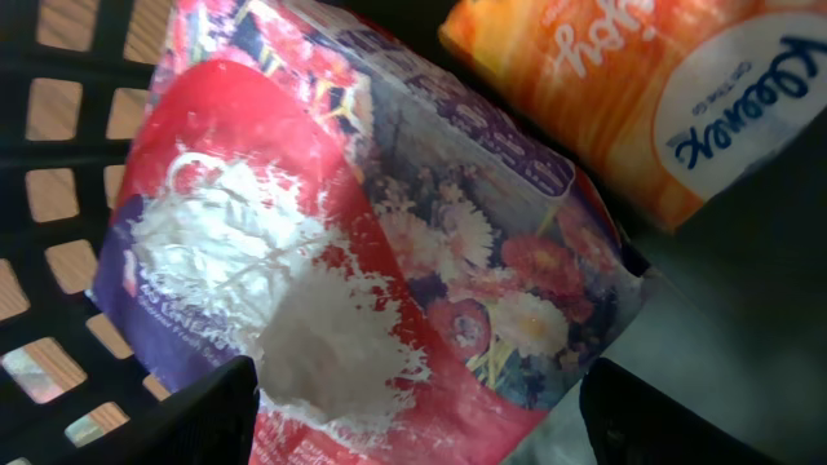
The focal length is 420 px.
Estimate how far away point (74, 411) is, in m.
0.152
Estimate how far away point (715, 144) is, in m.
0.082
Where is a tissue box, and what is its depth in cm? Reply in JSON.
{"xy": [387, 233], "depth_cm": 9.6}
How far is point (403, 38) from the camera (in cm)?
13.6
